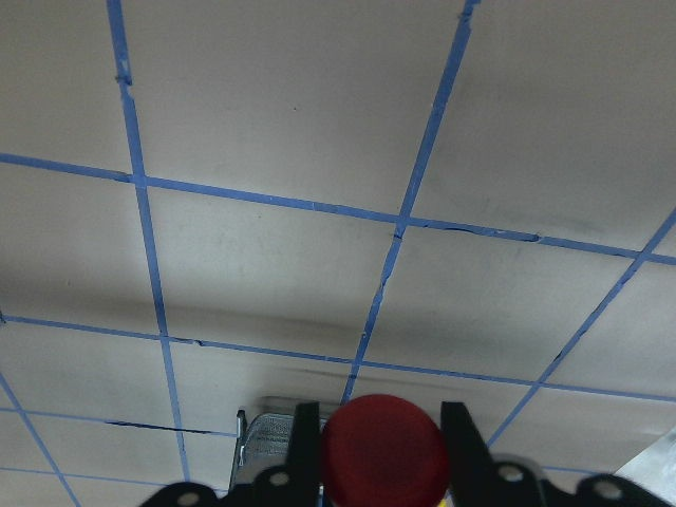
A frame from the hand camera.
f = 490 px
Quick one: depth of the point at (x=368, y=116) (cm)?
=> Its depth is about 38.4cm.
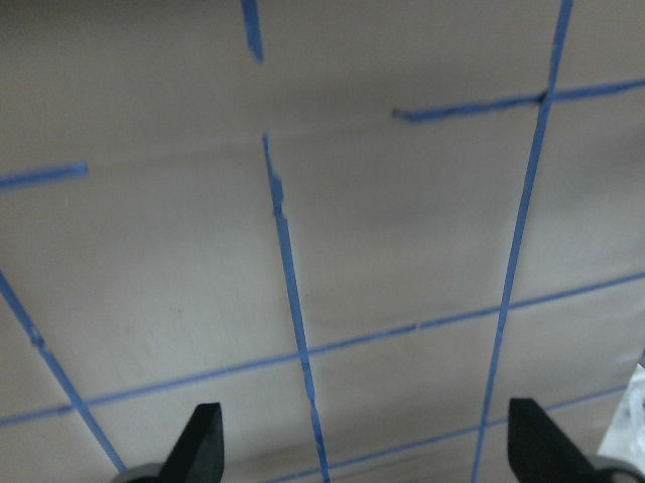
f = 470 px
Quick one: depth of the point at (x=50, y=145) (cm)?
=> Its depth is about 32.2cm.
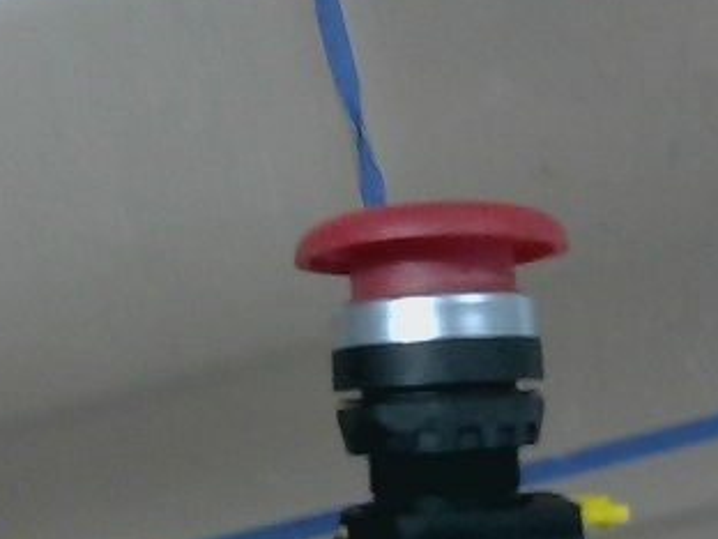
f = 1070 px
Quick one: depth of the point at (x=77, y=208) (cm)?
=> Its depth is about 41.1cm.
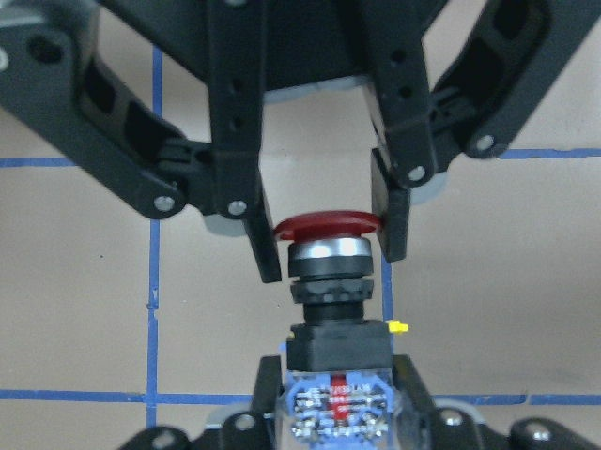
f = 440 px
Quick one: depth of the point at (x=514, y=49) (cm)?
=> Its depth is about 10.1cm.
